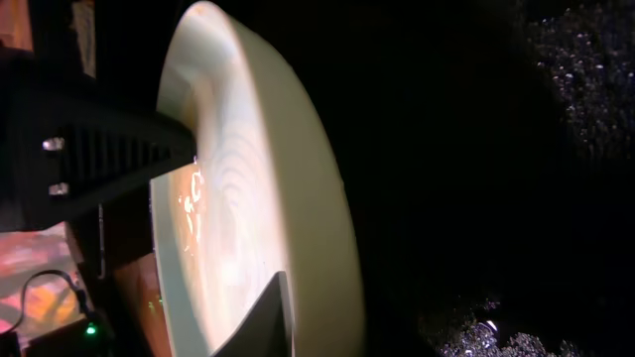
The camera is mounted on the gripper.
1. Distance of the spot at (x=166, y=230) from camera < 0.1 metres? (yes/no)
No.
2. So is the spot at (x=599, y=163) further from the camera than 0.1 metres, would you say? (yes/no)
No.
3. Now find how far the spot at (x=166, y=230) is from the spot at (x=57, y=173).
Roughly 0.077 metres.
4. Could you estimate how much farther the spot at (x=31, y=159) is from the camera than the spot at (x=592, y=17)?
Roughly 0.058 metres.
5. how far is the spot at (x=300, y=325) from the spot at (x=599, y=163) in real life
Roughly 0.071 metres.
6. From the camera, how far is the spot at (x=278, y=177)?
Roughly 0.070 metres.
